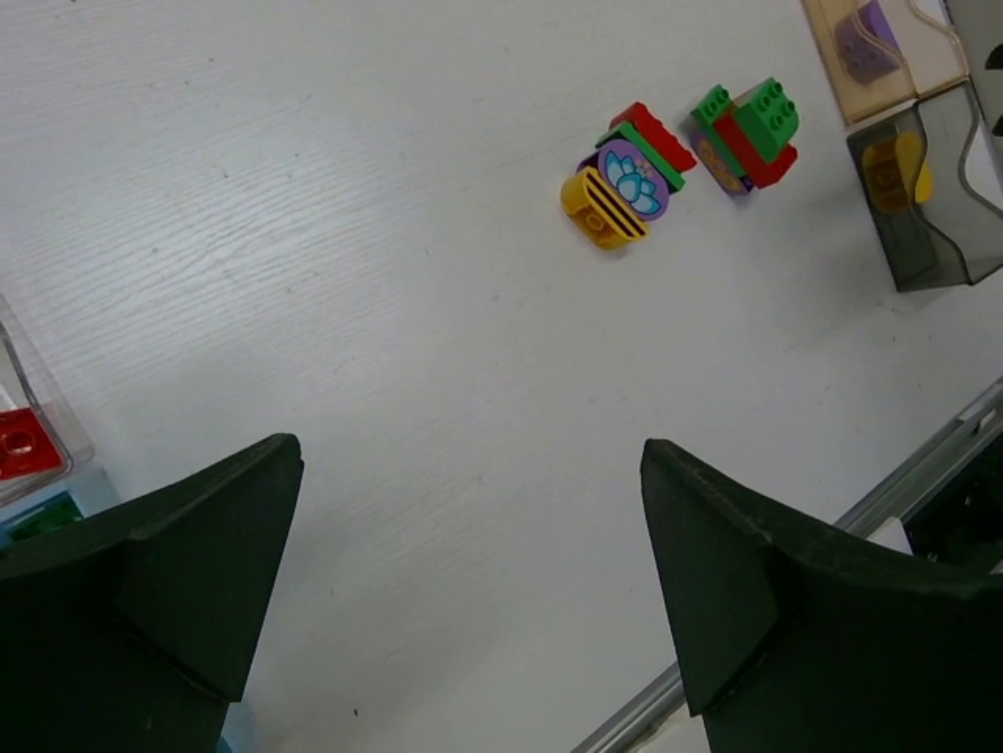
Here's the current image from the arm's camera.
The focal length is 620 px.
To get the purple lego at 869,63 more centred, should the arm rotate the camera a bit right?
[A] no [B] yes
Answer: [B] yes
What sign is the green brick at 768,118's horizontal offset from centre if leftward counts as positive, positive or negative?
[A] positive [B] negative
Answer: [B] negative
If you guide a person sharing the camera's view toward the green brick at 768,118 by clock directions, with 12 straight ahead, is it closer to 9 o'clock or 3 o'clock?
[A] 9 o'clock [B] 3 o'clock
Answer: [B] 3 o'clock
